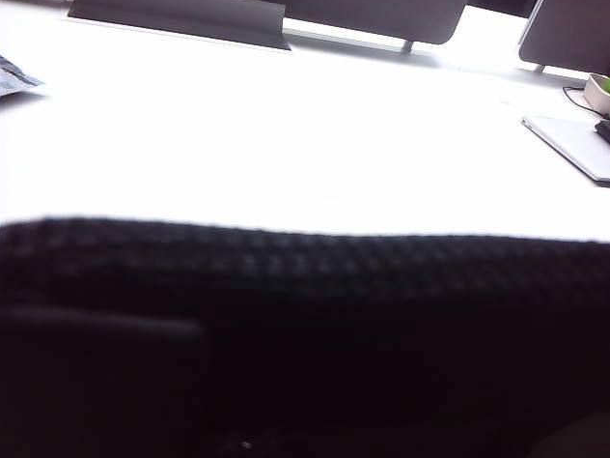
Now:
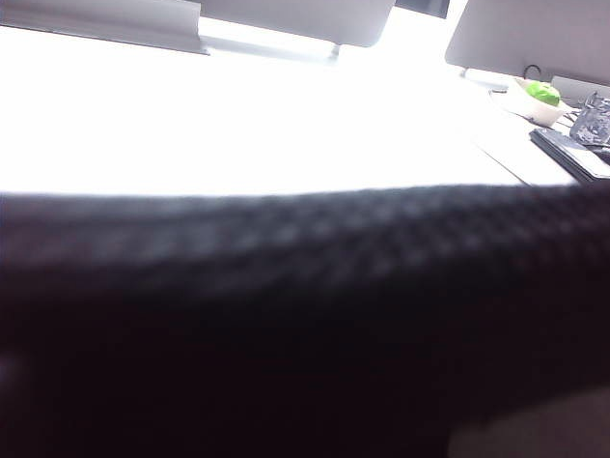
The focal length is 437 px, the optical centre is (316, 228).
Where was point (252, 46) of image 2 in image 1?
[329, 43]
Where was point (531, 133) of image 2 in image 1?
[597, 126]
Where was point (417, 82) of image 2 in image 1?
[486, 77]
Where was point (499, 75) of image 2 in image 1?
[579, 73]
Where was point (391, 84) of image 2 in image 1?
[458, 78]
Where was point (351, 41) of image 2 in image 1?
[423, 38]
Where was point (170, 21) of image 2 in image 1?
[258, 21]
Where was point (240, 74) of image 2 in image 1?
[314, 67]
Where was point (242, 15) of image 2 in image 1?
[321, 15]
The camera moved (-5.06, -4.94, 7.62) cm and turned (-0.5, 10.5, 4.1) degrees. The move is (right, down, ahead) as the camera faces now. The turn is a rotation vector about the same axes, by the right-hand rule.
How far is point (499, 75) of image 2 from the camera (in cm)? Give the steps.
Same point in image 1: (579, 73)
Lens distortion: small
Corrected for the turn = (579, 73) rotated by (0.5, -10.5, -4.1) degrees = (470, 68)
Shift in x = 470 - 499 = -29 px
Pixels from centre = 470 - 316 = 154 px
Depth = (focal length * move right - pixels from centre * move ahead) / shift = (437 * (-5.06) - 154 * 7.62) / (-29) = (-2211.22 - 1173.48) / (-29) = -3384.7 / (-29) = 116.7 cm
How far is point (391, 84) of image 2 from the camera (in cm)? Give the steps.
Same point in image 1: (458, 78)
Lens distortion: small
Corrected for the turn = (458, 78) rotated by (0.5, -10.5, -4.1) degrees = (363, 73)
Shift in x = 363 - 391 = -28 px
Pixels from centre = 363 - 316 = 47 px
Depth = (focal length * move right - pixels from centre * move ahead) / shift = (437 * (-5.06) - 47 * 7.62) / (-28) = (-2211.22 - 358.14) / (-28) = -2569.36 / (-28) = 91.8 cm
